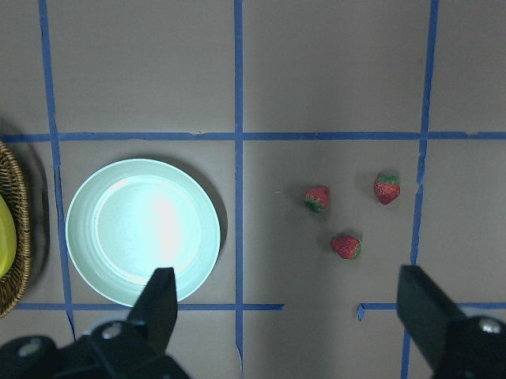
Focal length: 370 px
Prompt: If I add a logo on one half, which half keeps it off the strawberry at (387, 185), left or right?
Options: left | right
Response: left

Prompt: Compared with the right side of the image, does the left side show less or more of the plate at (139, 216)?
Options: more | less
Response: more

